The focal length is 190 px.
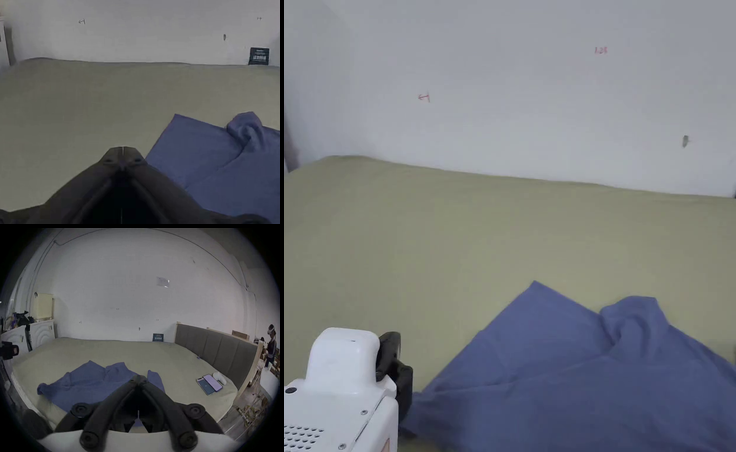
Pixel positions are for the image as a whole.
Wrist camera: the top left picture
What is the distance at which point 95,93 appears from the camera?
77.6cm

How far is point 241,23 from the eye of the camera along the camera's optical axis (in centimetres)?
107.8

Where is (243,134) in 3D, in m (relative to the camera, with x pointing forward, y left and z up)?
(0.506, -0.300, -0.077)

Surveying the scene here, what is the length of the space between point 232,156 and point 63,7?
4.156 feet

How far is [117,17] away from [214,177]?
3.488ft

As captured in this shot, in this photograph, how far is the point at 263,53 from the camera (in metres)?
1.172

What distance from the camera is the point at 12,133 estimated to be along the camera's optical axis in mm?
499

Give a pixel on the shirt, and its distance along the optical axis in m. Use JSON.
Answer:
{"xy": [256, 171], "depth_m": 0.417}

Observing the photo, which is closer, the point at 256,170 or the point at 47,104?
the point at 256,170

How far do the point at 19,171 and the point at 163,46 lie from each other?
42.28 inches

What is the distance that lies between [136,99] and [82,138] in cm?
29.6

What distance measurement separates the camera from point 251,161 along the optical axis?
446mm

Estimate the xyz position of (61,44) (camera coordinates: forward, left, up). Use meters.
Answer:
(1.195, 0.555, 0.465)

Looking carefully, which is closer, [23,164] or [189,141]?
[23,164]

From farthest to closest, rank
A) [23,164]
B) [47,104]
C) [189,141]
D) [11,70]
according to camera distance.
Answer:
1. [11,70]
2. [47,104]
3. [189,141]
4. [23,164]

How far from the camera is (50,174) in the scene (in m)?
0.401

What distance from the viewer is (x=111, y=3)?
1.047 meters

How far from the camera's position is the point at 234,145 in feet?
1.645
